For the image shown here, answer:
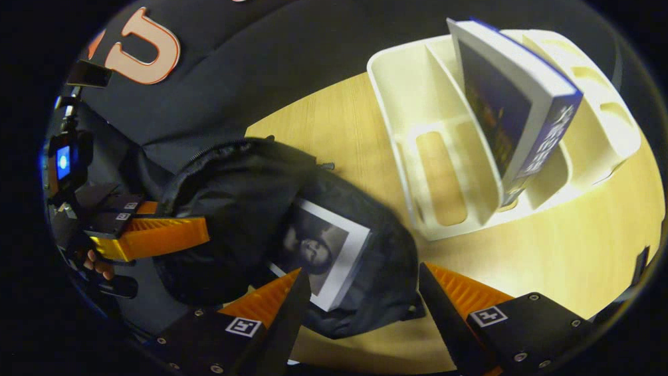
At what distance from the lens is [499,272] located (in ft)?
0.682

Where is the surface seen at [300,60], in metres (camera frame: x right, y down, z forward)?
(-0.090, -0.348, 0.427)

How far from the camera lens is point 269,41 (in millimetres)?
351

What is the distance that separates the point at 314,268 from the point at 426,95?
34.5 centimetres

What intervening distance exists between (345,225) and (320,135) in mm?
266

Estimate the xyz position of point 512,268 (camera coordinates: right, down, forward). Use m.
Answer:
(0.242, 0.132, 0.199)

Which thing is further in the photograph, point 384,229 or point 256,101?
point 256,101

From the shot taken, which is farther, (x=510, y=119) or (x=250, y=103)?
(x=250, y=103)

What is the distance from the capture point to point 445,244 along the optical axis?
26.4 centimetres

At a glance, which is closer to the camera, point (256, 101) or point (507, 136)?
point (507, 136)

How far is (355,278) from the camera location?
0.283 m

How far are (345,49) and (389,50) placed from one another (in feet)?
0.894

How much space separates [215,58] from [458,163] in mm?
578

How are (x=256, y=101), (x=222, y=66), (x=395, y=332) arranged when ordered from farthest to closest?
(x=256, y=101) → (x=222, y=66) → (x=395, y=332)

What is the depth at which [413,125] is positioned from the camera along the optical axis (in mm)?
333

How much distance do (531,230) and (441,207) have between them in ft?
0.497

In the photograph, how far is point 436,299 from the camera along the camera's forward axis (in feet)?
0.329

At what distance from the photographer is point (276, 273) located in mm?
336

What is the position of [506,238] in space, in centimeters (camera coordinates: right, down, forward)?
(23.7, 8.3, 22.0)

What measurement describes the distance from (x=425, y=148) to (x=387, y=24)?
33.5 centimetres

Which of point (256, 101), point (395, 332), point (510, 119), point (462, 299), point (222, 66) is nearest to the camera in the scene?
point (462, 299)

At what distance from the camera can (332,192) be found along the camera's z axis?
1.141ft

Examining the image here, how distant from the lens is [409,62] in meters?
0.220
